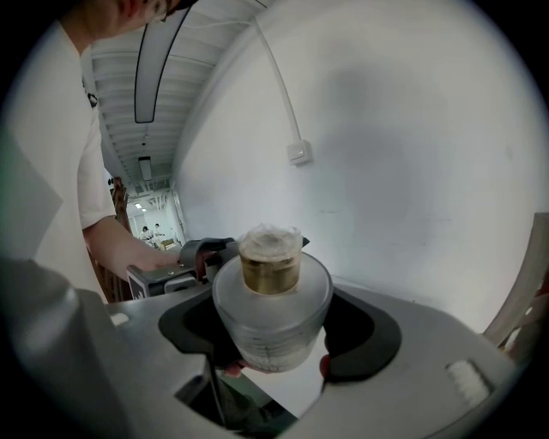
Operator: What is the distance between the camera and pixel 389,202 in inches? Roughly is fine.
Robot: 14 inches or so.
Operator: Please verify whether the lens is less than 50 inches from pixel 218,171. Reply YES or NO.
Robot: YES
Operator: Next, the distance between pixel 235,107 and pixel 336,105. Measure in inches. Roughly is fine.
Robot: It comes to 26 inches.
